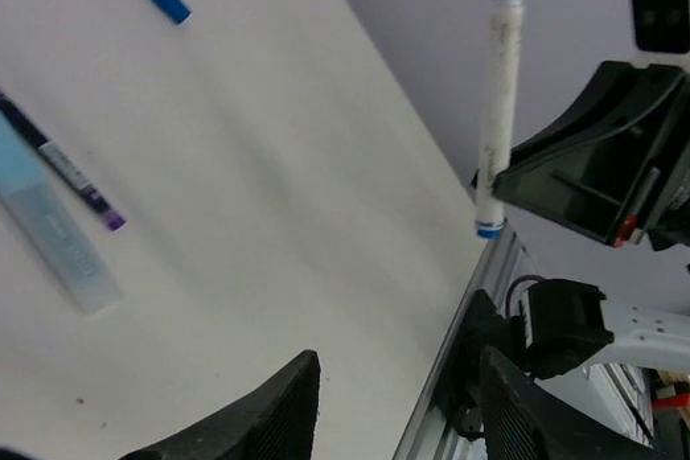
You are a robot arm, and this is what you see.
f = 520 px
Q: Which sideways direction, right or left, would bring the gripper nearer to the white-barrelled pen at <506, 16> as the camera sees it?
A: right
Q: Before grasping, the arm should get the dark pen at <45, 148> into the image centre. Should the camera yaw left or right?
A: left
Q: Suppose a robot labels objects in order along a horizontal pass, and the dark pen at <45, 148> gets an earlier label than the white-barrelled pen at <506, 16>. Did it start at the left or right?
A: left
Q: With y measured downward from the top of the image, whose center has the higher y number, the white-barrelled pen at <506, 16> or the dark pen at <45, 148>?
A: the dark pen
